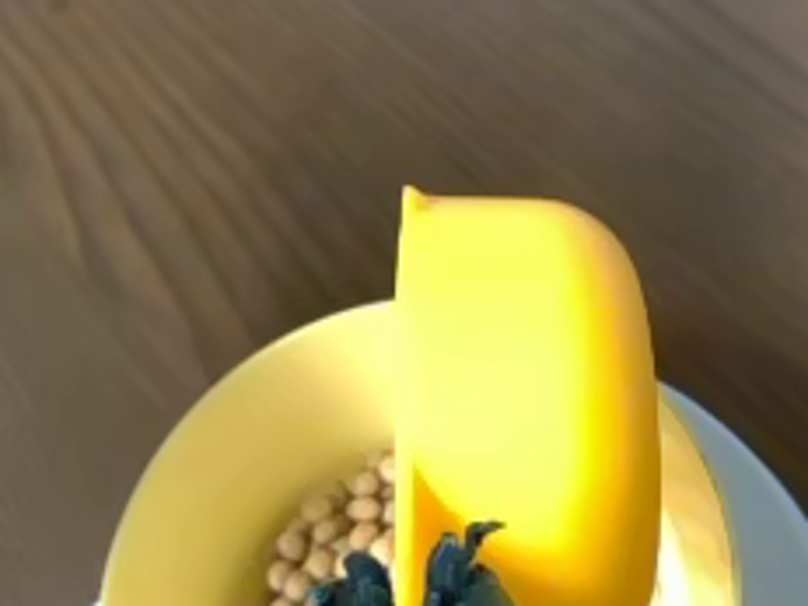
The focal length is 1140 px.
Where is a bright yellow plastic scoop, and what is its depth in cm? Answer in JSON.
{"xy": [522, 404], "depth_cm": 12.4}
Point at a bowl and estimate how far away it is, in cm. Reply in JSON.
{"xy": [292, 422], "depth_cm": 25.2}
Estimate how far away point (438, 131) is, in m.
0.385
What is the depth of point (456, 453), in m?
0.123
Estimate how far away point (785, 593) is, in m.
0.231
